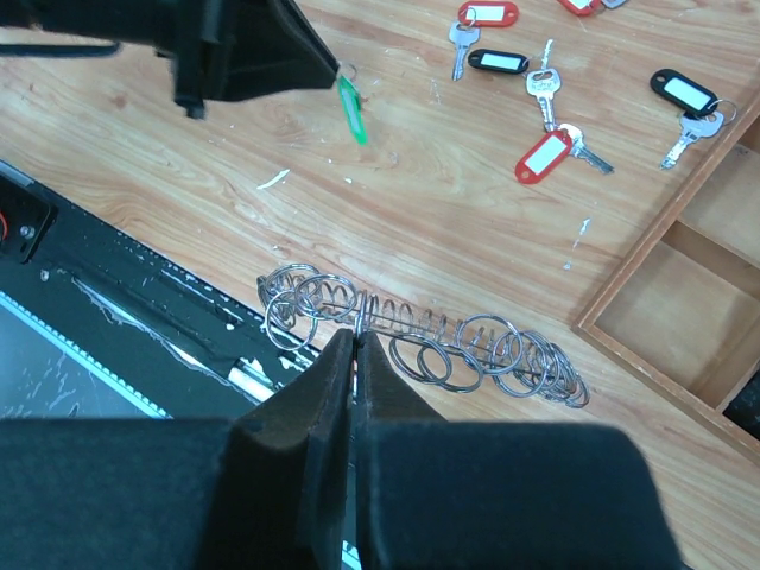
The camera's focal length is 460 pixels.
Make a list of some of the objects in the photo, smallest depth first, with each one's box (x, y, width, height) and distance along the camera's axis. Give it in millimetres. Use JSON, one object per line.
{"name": "wooden compartment box", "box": [576, 96, 184, 368], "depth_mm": 312}
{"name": "silver key", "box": [660, 112, 64, 58], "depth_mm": 327}
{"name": "black key tag", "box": [650, 69, 68, 49], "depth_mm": 331}
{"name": "silver key", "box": [558, 124, 56, 51], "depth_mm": 346}
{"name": "red key tag", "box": [515, 131, 59, 53], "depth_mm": 349}
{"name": "silver key", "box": [526, 39, 36, 93], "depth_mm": 359}
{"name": "black key tag", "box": [468, 49, 60, 26], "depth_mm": 365}
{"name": "silver key", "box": [449, 21, 32, 60], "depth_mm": 384}

